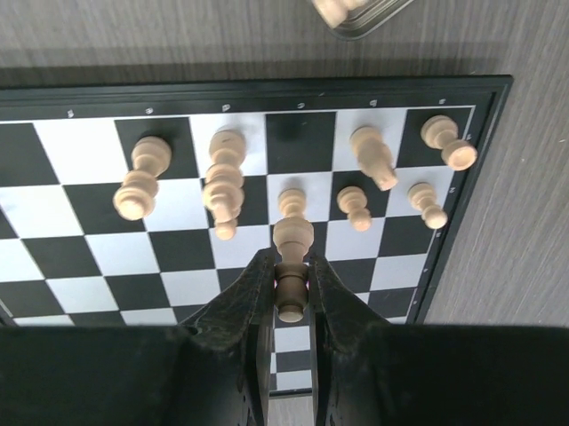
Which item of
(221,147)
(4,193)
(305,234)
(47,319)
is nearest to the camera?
(305,234)

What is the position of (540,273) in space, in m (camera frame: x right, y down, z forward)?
(0.221, 0.052, 0.320)

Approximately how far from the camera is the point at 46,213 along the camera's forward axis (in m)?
0.213

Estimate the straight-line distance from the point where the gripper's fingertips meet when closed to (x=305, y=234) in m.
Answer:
0.014

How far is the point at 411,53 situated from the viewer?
19.3 cm

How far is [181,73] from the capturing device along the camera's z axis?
0.191 m

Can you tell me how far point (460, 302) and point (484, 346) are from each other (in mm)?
342

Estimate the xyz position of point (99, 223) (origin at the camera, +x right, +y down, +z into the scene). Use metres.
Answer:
(-0.104, 0.006, 0.220)

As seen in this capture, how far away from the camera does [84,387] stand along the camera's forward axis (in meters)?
0.031

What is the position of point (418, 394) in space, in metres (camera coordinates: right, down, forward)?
(0.010, 0.014, 0.029)

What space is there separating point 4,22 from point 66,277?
5.71 inches

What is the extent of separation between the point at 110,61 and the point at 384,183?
0.463 feet

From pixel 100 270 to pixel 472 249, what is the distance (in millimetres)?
266

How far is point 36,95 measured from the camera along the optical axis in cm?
17.1

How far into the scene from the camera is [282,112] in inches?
7.33

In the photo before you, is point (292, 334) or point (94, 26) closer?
point (94, 26)

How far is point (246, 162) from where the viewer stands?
0.202 m

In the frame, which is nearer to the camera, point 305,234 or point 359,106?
point 305,234

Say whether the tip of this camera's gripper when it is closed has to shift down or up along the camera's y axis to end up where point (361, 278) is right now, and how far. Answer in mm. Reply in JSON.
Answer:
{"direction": "down", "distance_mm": 29}

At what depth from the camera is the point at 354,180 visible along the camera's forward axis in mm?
215

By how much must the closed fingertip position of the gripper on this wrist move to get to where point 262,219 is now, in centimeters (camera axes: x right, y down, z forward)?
(-1.5, -1.3, 7.8)

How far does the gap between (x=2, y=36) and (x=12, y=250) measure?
119 mm

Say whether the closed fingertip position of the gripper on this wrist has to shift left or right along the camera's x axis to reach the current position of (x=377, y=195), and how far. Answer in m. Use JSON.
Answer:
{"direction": "right", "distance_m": 0.052}

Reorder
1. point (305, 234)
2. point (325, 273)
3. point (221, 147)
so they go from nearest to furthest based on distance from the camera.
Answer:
point (325, 273), point (305, 234), point (221, 147)

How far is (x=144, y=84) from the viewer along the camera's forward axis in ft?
0.567

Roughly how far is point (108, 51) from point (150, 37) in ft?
0.071

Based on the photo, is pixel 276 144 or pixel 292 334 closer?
pixel 276 144
